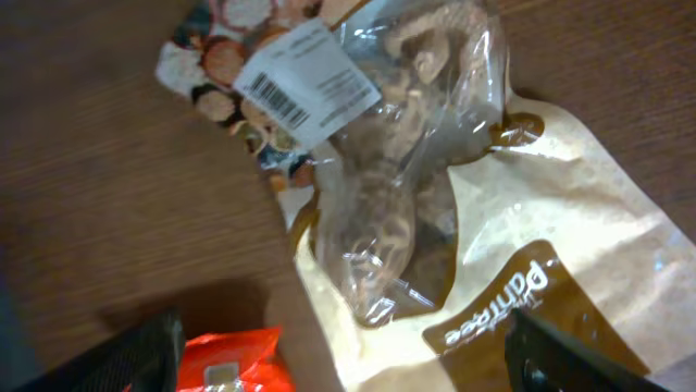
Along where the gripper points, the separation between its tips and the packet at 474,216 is 5.7 cm.
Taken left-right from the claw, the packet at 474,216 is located 5.3 cm to the right.
